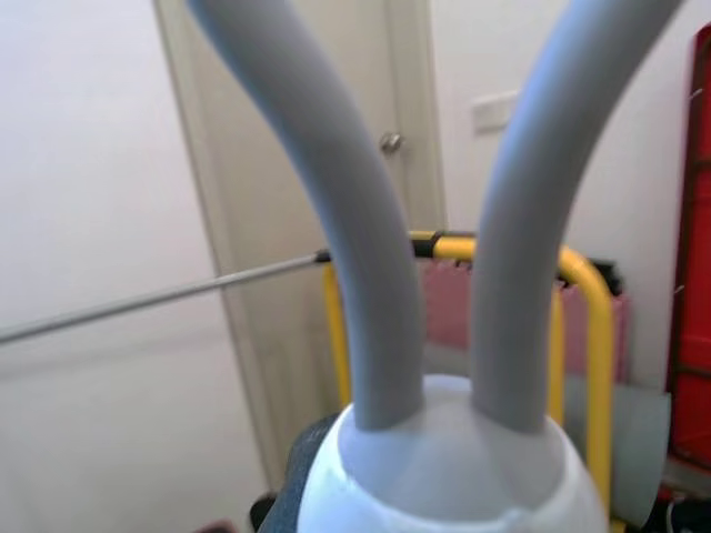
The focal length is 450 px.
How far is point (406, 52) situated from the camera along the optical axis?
123.4 cm

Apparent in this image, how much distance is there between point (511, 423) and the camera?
0.064 m

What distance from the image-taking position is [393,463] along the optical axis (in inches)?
2.41

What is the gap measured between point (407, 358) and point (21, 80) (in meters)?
0.888

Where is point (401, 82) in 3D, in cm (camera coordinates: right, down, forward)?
(12.3, -50.8, 127.4)

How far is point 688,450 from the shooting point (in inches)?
38.93

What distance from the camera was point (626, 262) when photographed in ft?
3.433

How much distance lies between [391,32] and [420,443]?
133.0 centimetres

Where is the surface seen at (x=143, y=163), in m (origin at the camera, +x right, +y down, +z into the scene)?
(-0.410, -0.186, 0.854)

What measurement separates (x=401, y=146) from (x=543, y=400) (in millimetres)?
1340

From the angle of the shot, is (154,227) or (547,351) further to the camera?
(154,227)

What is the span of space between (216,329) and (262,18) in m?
1.041

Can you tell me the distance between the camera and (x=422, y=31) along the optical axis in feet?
3.966

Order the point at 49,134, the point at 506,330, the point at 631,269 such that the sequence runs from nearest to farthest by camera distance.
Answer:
the point at 506,330
the point at 49,134
the point at 631,269

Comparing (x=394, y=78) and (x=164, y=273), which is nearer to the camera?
(x=164, y=273)

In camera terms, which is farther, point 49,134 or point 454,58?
point 454,58

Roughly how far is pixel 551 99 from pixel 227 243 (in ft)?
3.270

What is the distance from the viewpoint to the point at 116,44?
2.469 feet

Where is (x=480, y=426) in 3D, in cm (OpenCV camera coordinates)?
(1.7, 2.3, 6.3)

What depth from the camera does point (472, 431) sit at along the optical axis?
0.063 meters

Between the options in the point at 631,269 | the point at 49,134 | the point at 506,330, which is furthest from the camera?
the point at 631,269

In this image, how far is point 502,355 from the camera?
0.063 meters
